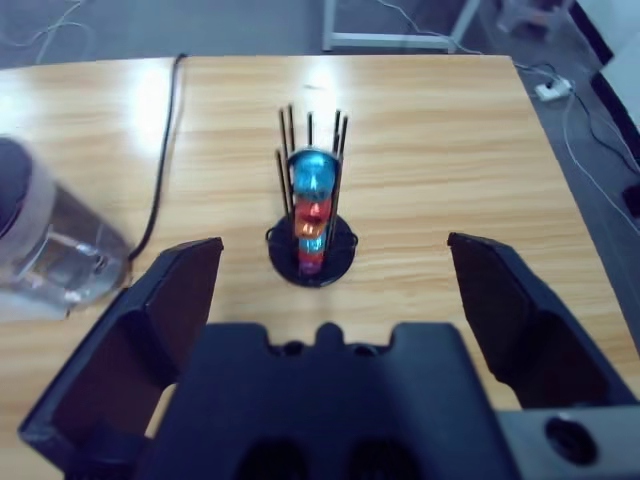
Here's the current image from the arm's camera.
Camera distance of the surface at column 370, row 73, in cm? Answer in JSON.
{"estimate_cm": 50.6}
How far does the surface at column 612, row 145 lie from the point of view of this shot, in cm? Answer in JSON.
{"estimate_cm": 152.1}
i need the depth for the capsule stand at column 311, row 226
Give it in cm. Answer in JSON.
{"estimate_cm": 23.6}
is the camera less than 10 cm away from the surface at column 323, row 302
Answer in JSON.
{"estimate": false}
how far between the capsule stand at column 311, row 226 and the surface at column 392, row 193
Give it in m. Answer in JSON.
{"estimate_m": 0.222}
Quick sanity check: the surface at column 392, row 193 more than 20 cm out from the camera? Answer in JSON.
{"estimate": true}
